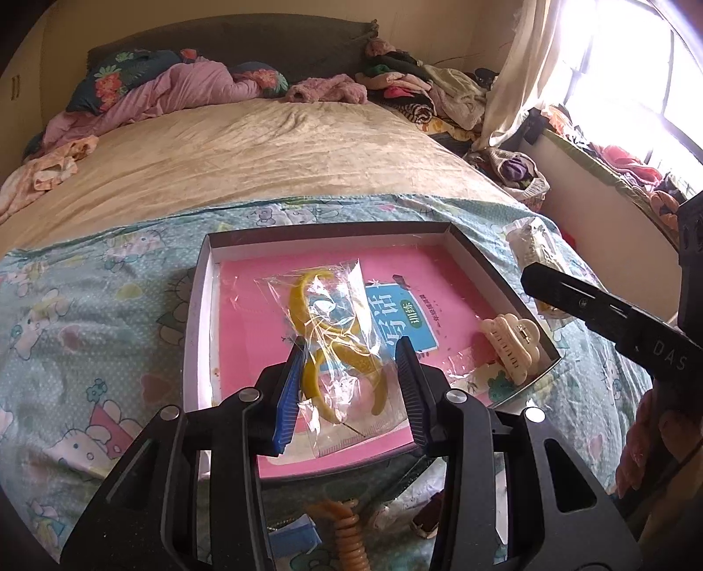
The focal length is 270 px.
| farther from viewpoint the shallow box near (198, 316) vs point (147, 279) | Point (147, 279). |
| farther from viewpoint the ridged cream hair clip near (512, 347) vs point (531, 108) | Point (531, 108). |
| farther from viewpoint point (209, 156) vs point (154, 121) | Point (154, 121). |
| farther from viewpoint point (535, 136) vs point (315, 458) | Point (535, 136). |
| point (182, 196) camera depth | 353mm. |
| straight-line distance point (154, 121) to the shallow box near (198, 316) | 1150mm. |
